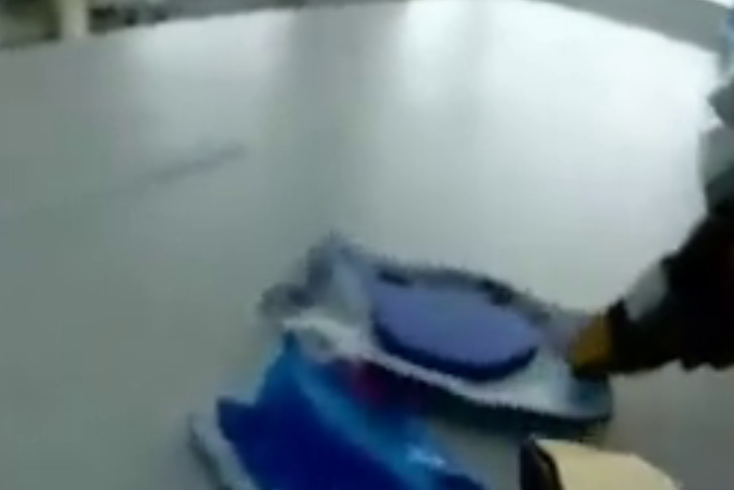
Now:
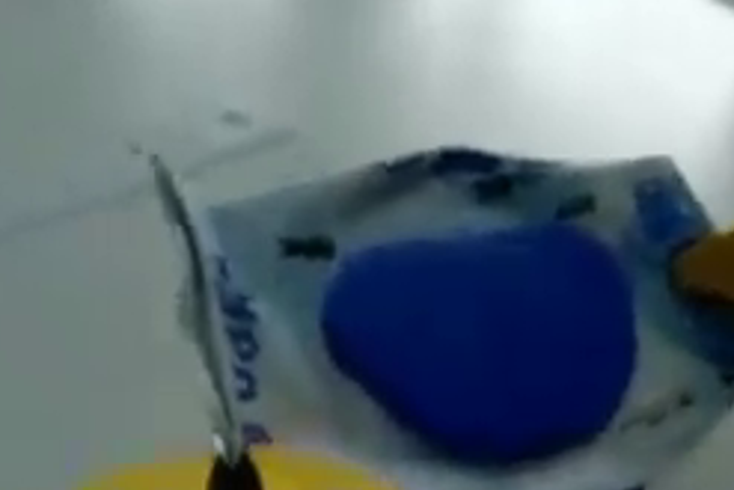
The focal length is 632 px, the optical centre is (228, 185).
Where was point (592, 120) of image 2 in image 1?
[487, 136]
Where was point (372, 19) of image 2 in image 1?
[322, 80]
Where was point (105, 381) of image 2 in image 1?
[117, 276]
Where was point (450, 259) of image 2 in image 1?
moved
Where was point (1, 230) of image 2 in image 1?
[52, 211]
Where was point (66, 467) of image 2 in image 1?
[93, 312]
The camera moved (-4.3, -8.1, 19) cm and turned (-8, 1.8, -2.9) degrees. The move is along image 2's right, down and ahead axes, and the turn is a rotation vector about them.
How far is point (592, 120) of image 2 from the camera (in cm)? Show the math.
In image 1: (487, 136)
Lens distortion: too large to triangulate
Depth ~ 50.1 cm
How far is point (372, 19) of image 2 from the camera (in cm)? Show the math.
In image 1: (322, 80)
Lens distortion: too large to triangulate
Depth ~ 66.4 cm
